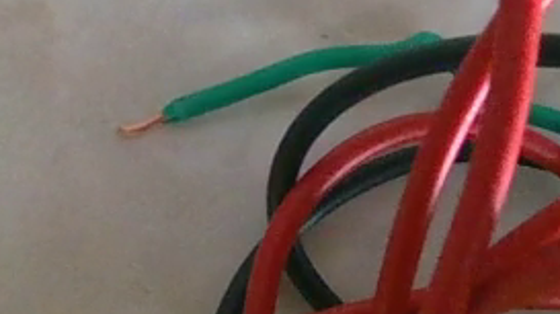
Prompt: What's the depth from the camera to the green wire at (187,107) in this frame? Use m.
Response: About 0.100 metres.

